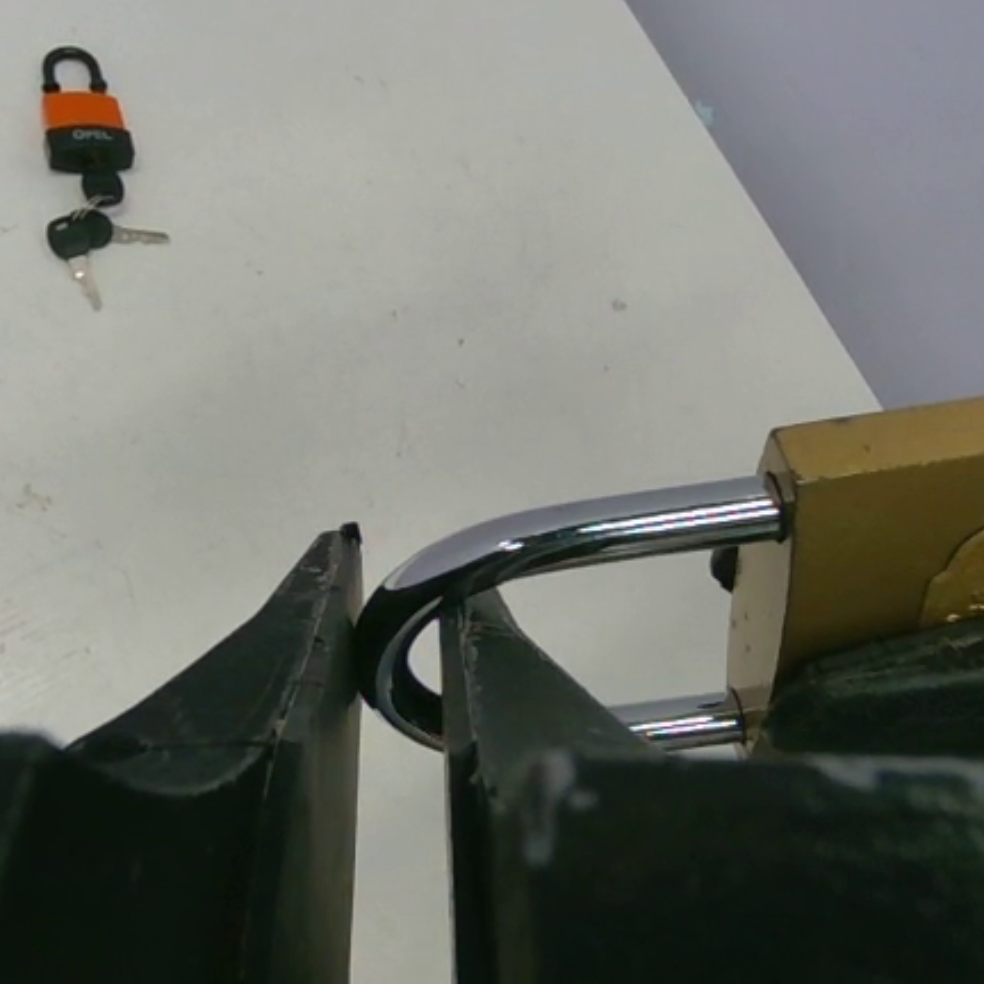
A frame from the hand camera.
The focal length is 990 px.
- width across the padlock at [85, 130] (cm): 4.1
